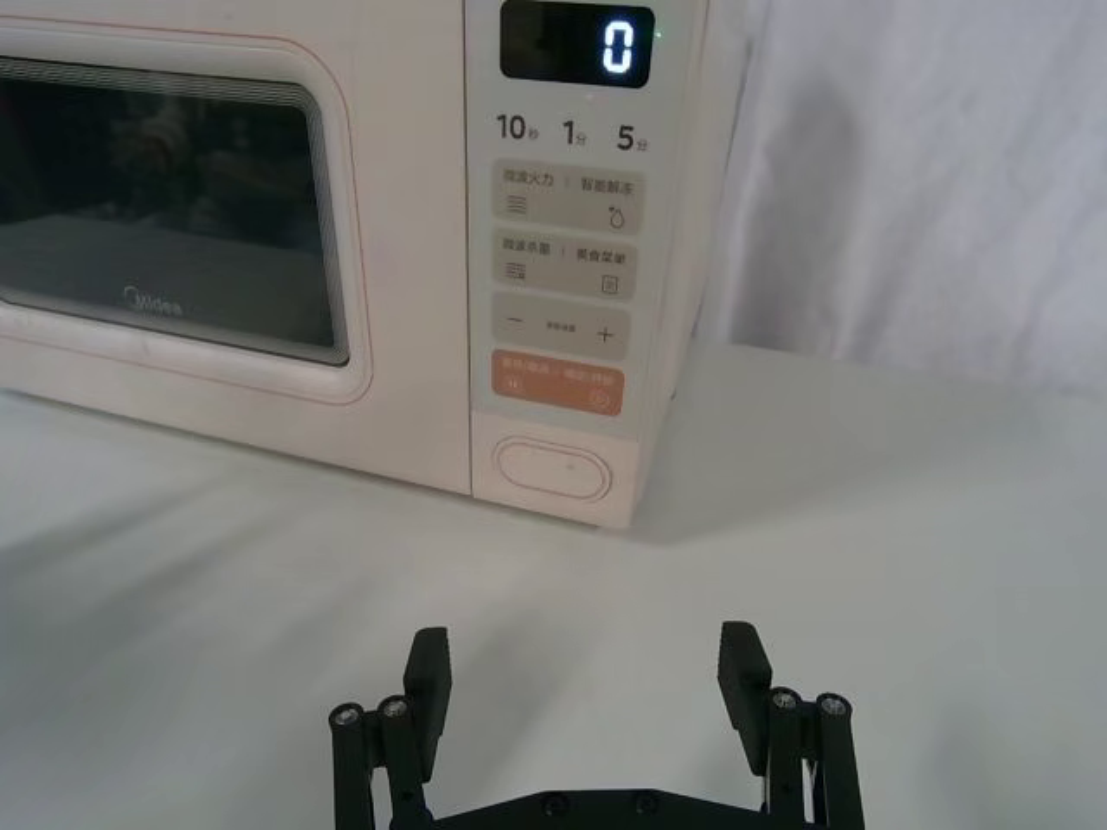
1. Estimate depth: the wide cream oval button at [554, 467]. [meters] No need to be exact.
0.32
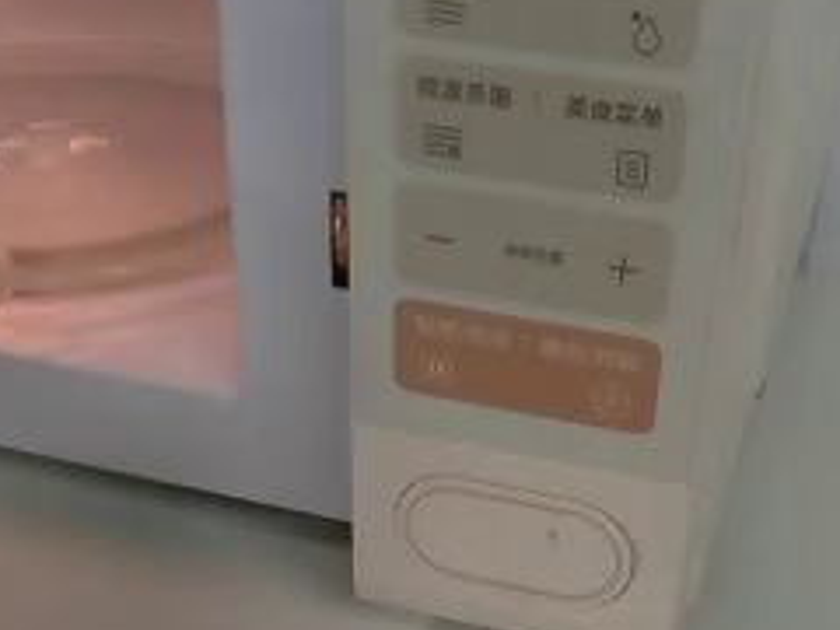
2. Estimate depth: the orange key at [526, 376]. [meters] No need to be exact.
0.30
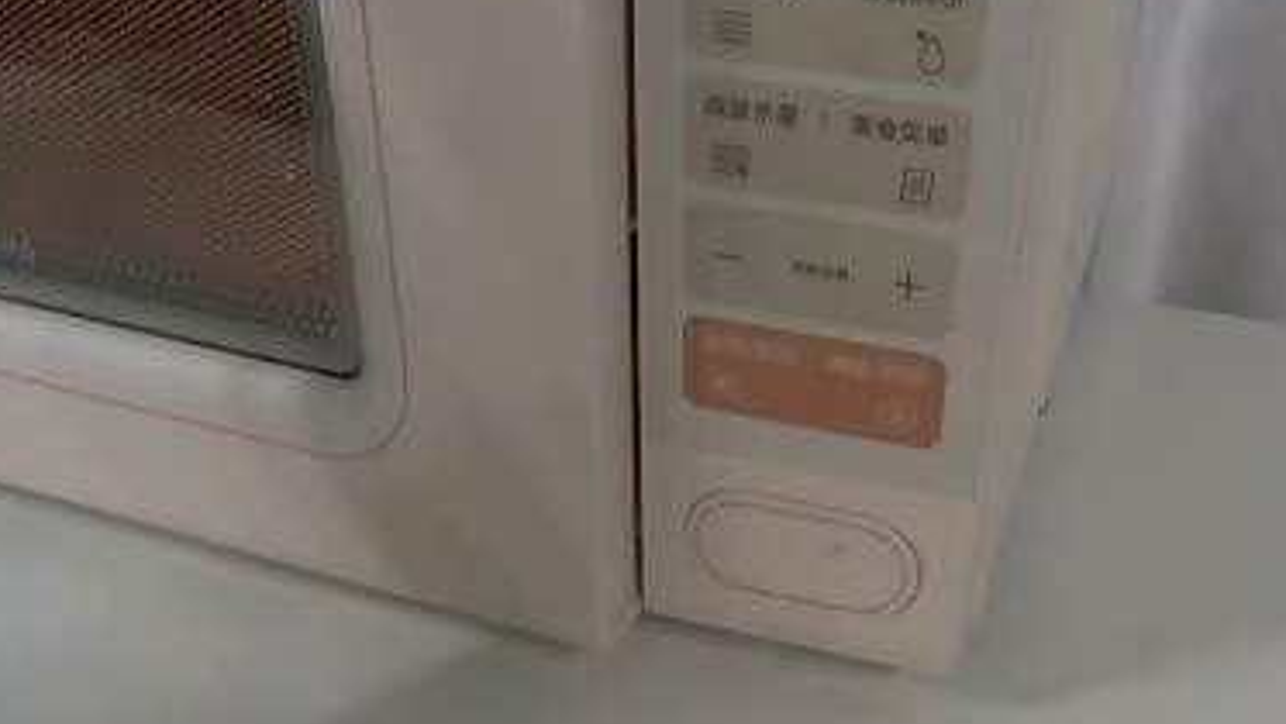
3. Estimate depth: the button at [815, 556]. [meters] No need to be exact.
0.32
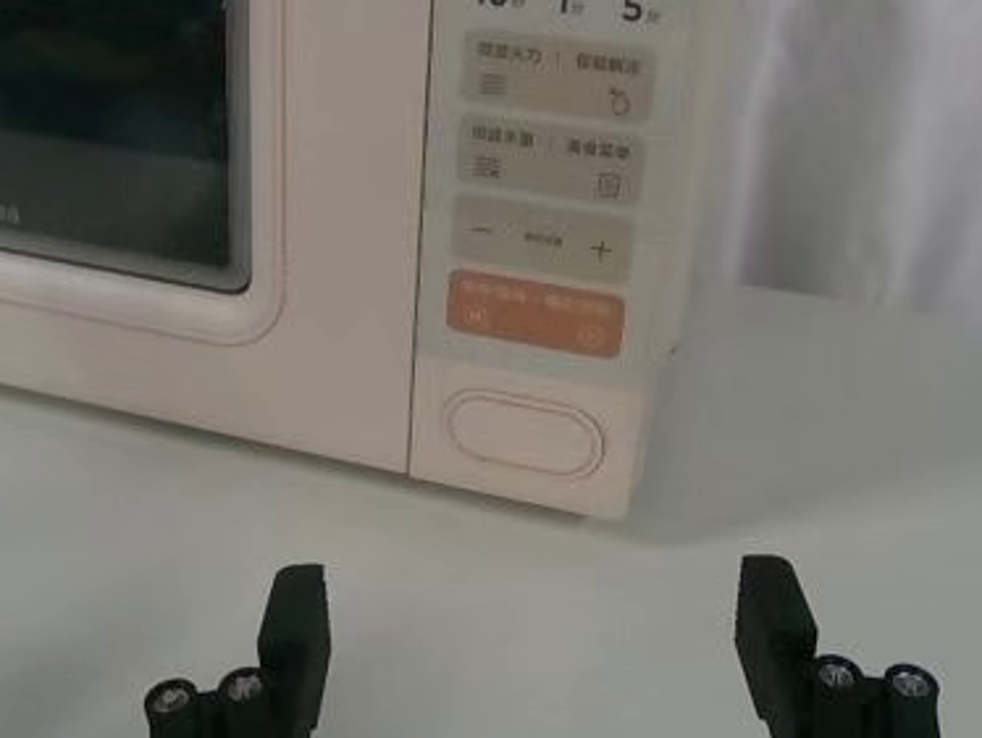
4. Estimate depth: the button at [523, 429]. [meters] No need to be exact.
0.36
